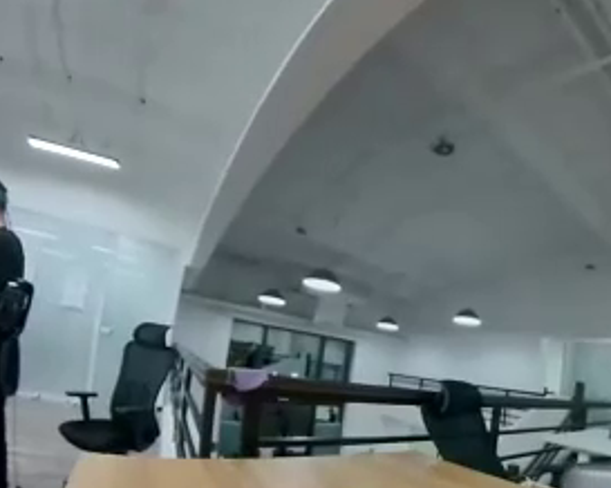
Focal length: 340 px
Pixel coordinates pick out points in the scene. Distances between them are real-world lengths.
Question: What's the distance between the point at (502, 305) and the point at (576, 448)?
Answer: ~4.80m

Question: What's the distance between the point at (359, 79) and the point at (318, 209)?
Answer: ~2.72m

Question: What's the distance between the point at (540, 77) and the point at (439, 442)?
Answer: ~2.86m

